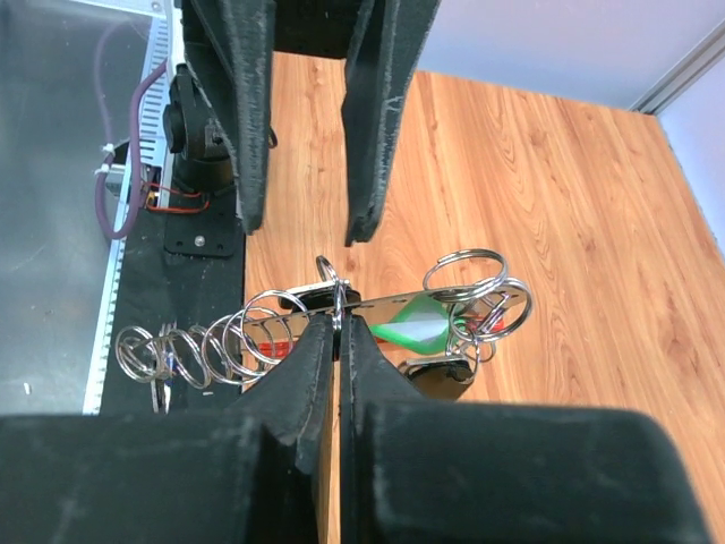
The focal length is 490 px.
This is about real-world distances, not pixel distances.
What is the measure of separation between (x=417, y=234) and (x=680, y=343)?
0.37 meters

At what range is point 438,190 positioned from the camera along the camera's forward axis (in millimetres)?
635

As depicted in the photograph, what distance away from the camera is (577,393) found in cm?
55.9

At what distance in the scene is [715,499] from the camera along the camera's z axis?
0.55m

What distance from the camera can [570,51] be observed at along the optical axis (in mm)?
794

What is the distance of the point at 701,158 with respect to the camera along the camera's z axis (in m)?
0.82

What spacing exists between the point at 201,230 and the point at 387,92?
0.41 meters

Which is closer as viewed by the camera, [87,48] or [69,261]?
[69,261]

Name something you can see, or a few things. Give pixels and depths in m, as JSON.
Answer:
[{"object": "green tag", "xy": [415, 323], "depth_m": 0.132}]

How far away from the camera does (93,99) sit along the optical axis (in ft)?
1.75

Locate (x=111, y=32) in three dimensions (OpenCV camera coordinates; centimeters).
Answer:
(-31.5, -30.1, 58.7)

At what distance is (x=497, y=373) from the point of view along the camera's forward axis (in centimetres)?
53.9

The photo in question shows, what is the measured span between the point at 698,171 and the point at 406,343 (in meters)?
0.89

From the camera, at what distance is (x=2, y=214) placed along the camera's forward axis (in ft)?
1.45

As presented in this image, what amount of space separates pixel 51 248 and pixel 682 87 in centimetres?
98.3

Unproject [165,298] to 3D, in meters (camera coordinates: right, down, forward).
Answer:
(-0.189, 0.025, 0.456)

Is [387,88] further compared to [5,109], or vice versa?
[5,109]

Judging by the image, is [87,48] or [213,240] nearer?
[213,240]
